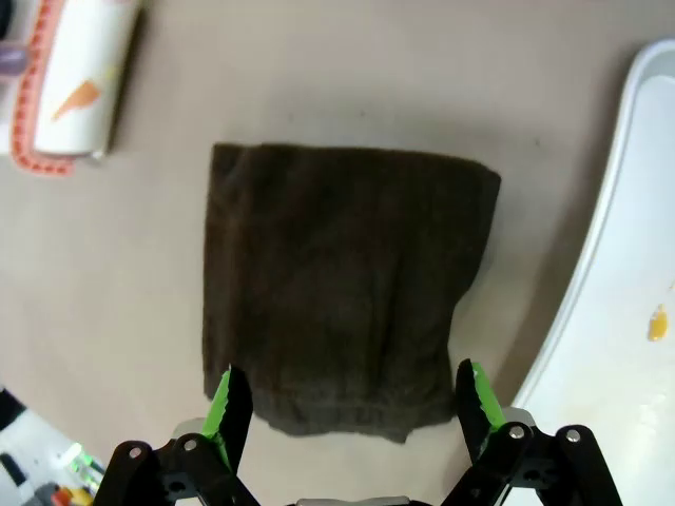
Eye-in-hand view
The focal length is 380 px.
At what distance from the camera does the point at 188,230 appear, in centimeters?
22.5
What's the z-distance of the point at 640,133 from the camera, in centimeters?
14.9
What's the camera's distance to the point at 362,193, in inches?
7.2
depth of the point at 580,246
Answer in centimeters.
17.5
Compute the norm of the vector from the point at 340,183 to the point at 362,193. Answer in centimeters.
1.2
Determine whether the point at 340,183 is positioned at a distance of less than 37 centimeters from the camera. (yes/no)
Yes
